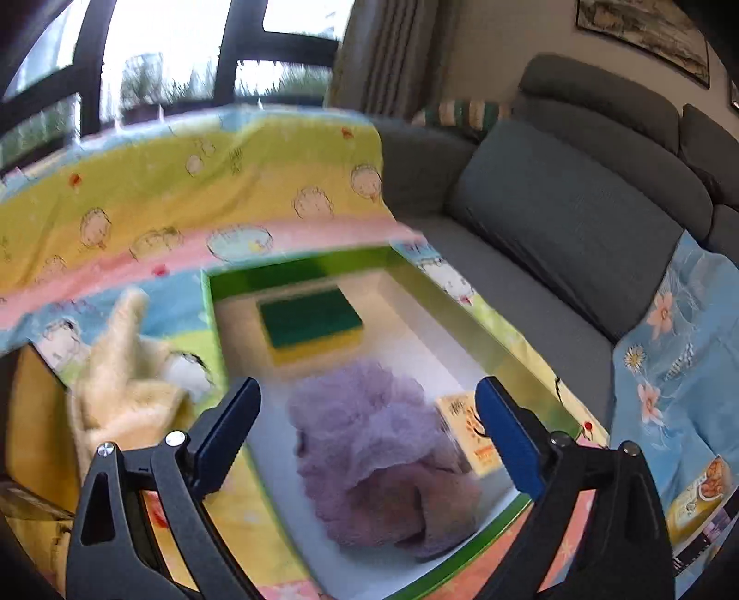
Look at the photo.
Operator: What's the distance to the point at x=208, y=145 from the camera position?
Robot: 38.2 centimetres
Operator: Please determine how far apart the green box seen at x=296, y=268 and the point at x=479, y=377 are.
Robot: 19.3 centimetres
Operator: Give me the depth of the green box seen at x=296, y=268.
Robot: 25.2 centimetres
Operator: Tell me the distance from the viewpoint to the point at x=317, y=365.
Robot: 24.1 centimetres
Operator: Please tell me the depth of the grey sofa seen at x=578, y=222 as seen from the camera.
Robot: 45.7 centimetres
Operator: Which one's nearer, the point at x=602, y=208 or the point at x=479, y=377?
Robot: the point at x=479, y=377
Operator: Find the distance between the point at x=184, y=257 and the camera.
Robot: 32.7 centimetres
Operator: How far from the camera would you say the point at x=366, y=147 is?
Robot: 51.7 centimetres
